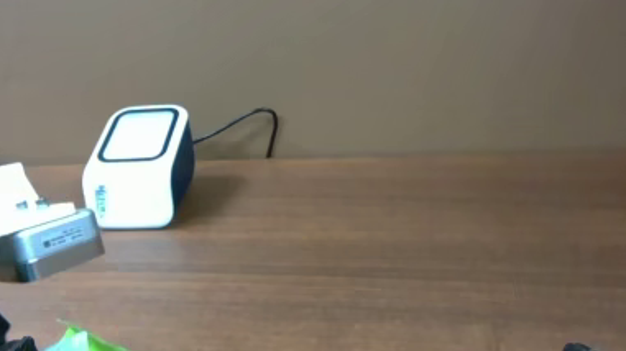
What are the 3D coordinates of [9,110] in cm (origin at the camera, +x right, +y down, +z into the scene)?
(-39.0, -8.3, 66.8)

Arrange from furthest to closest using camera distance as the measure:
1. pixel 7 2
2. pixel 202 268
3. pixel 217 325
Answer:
pixel 7 2
pixel 202 268
pixel 217 325

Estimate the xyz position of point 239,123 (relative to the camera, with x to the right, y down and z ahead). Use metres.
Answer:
(-0.089, -0.062, 0.640)

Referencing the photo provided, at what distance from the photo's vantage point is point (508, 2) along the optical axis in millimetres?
544

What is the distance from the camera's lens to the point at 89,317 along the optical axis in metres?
0.404

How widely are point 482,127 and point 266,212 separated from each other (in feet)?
0.874

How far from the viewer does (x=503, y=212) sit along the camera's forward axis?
493mm

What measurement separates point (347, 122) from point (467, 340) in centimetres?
32.5

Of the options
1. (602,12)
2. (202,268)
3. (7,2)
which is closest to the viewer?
(202,268)

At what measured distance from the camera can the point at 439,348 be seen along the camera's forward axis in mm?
349

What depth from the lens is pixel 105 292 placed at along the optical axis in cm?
43.0

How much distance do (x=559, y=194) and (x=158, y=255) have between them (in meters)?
0.380

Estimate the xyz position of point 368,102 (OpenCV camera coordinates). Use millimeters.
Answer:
(63, -83, 610)

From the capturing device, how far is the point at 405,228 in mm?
482

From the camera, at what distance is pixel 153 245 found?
1.606ft

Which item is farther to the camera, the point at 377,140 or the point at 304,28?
the point at 377,140

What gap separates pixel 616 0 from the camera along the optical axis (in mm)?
532

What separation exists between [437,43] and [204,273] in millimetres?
340

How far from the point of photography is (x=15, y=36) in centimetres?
62.2

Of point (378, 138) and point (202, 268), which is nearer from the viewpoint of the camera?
point (202, 268)

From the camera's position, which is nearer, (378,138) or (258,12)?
(258,12)

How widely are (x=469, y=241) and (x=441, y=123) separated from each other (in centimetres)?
19.4
